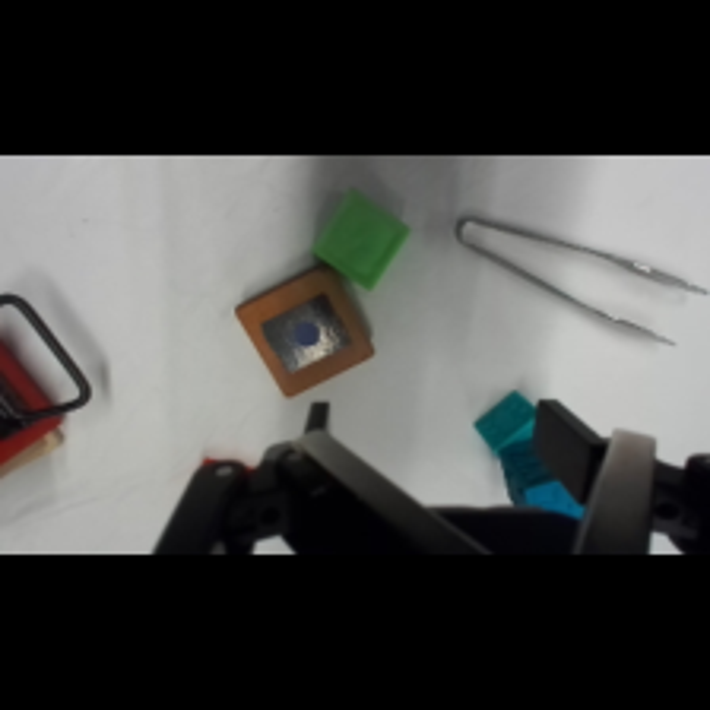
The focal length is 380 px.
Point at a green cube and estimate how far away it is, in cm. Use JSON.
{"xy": [359, 239], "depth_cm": 29.1}
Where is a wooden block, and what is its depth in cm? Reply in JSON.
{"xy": [305, 331], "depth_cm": 32.2}
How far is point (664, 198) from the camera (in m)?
0.35
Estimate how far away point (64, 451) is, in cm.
37.4
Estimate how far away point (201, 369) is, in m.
0.36
